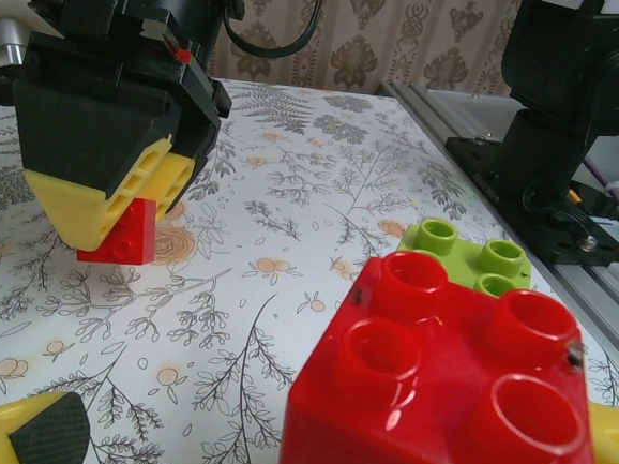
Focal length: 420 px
**Question:** When rendering a z-buffer whose values increase with distance from the camera, which has the smaller value, the red lego brick at (437, 399) or the lime green brick at (494, 268)?
**Answer:** The red lego brick.

**Question:** Would a depth camera at this viewpoint give the lime green brick at (494, 268) a greater depth reading than the red lego brick at (437, 399)?
**Answer:** Yes.

